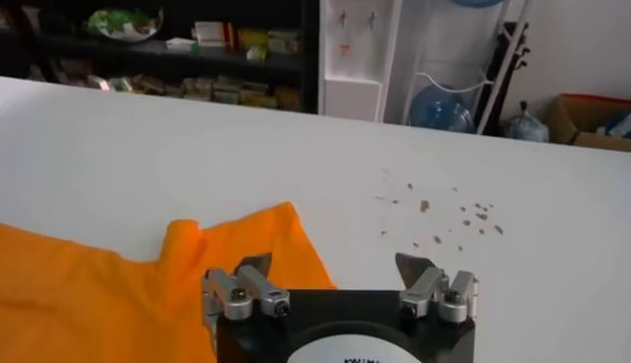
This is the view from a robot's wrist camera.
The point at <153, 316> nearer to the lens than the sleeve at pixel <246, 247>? yes
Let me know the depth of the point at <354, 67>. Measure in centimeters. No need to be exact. approx. 133 centimeters
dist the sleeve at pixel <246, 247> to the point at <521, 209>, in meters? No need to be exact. approx. 0.28 meters
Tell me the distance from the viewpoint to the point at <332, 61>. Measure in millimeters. approx. 1321 millimeters
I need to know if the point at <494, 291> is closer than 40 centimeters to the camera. yes
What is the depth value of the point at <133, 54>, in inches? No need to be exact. approx. 61 inches
